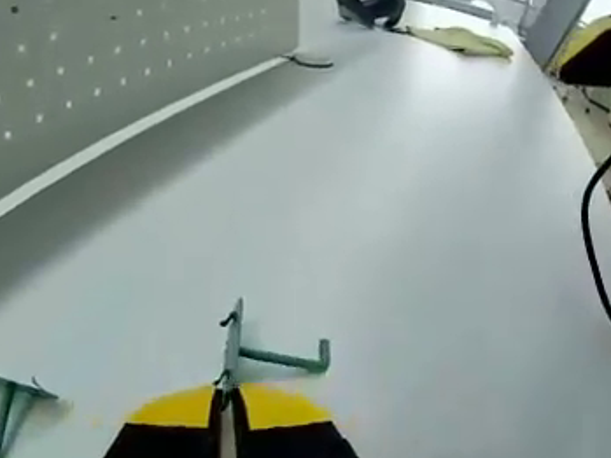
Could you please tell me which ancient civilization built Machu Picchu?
Machu Picchu was built by the Inca civilization.

What's the 3D distance the spot at (407, 184) to the spot at (403, 273)? Roughly is fine.
8 cm

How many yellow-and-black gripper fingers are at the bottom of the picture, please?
Two

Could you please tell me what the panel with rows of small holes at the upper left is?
A grey pegboard

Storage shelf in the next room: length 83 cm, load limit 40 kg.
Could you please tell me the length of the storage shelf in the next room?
The storage shelf is 83 cm long.

How far from the camera would you say the green hook located at (256, 352) is? Roughly is fine.
14 cm

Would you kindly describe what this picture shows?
A gripper with yellow and black fingers is at a green metal hook on a long white work surface, beside a grey board full of small holes.

